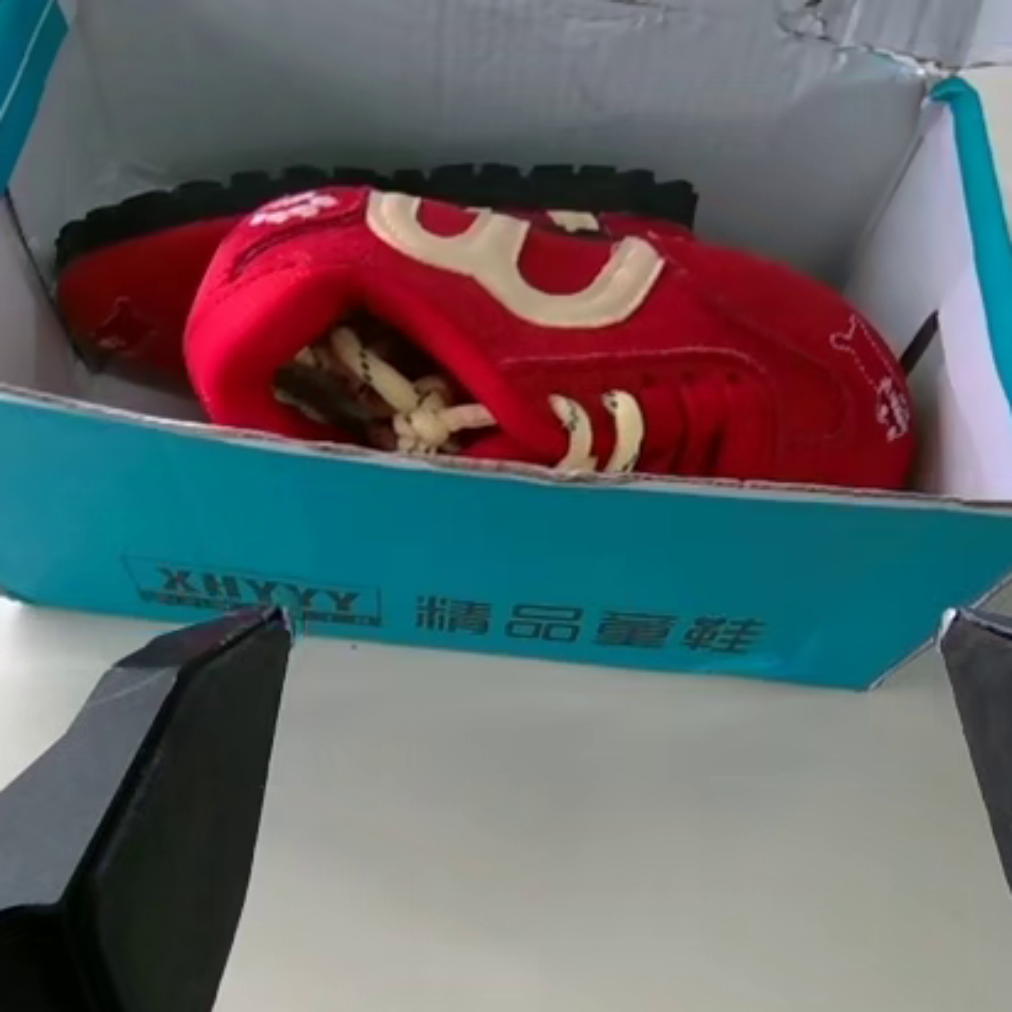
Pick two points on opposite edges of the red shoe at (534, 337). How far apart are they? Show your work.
Physical size ≈ 14.8 cm
Edge pixels: (197, 297), (904, 381)
Size in pixels = √((904 − 197)² + (381 − 297)²) = 712 px
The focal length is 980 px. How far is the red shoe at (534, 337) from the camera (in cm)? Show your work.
Distance from the camera = focal length × physical size / size in pixels = 980 × 14.8 / 712 = 20.4 cm
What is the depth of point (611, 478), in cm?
15.5
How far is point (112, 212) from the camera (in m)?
0.21
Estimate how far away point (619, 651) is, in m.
0.21
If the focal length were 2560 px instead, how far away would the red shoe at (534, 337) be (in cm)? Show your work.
Distance from the camera = focal length × physical size / size in pixels = 2560 × 14.8 / 712 = 53.2 cm
